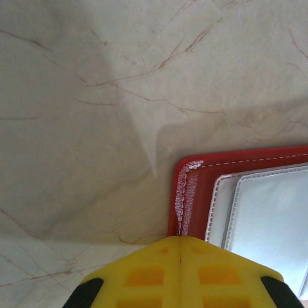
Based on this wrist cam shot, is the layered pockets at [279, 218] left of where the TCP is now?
no
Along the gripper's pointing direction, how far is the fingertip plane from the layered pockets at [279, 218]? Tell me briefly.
About 1.7 cm, forward only.
